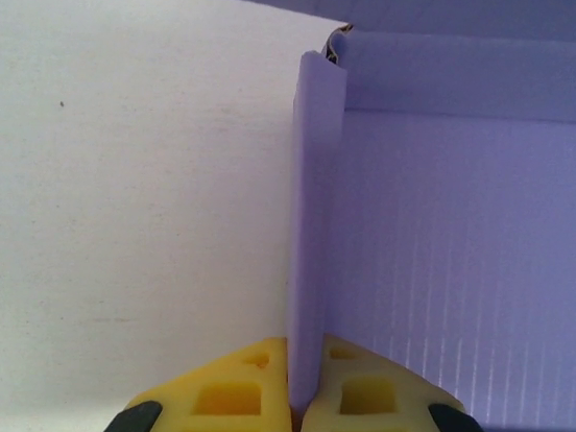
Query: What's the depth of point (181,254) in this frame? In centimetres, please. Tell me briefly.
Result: About 10.2 centimetres.
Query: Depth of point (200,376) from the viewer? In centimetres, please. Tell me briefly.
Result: I'd estimate 7.3 centimetres.
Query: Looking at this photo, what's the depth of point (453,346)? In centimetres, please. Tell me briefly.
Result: It's roughly 10.4 centimetres from the lens.
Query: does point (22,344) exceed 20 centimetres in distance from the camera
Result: no
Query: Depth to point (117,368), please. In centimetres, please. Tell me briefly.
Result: That's 10.3 centimetres.
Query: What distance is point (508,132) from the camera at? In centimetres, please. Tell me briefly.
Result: Around 10.2 centimetres.
